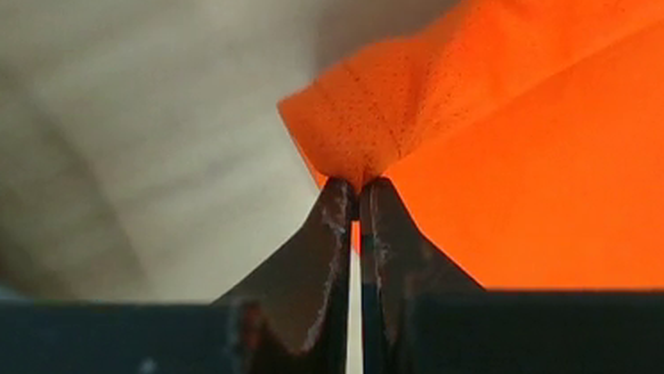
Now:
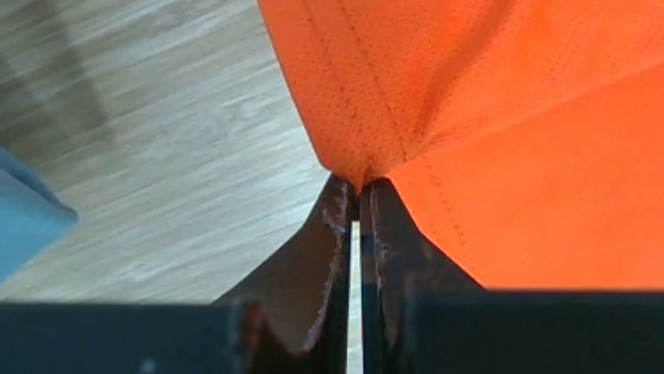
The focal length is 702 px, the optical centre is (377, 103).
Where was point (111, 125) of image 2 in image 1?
[148, 278]
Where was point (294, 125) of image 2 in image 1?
hidden
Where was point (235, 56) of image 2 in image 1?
[275, 208]
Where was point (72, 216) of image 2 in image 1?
out of view
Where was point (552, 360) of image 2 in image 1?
on the gripper
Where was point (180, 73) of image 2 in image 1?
[220, 226]
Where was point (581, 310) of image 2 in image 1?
on the gripper
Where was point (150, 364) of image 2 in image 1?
on the gripper
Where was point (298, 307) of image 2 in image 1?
on the gripper
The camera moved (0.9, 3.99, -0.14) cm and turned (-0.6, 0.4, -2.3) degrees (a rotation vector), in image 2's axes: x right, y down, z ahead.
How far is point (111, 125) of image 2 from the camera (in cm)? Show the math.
Same point in image 1: (148, 278)
Lens distortion: small
With the camera's turn undone = (148, 278) rotated by (0.6, -0.4, 2.3) degrees = (136, 261)
Shift in y = 261 − 125 = 136 px
Pixels from centre = 261 − 103 = 158 px
Depth = (focal length × move down − pixels from centre × move ahead) ÷ shift = (702 × 3.99 − 158 × (-0.14)) ÷ 136 = (2800.98 − (-22.12)) ÷ 136 = 2823.1 ÷ 136 = 20.8 cm
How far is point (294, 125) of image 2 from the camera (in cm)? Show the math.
Same point in image 1: hidden, so can't triangulate
Depth ≈ 20.5 cm
